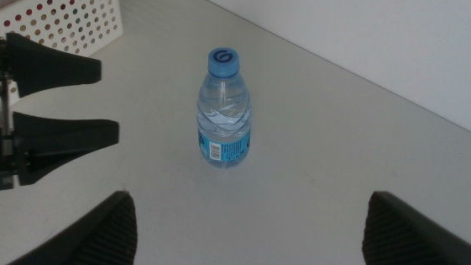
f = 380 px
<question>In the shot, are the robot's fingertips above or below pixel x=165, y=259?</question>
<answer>above</answer>
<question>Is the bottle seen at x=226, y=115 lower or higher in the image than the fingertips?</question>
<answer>higher</answer>
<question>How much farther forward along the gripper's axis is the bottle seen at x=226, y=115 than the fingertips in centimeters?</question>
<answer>28.2 cm</answer>
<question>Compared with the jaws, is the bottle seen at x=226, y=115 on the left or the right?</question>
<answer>left</answer>
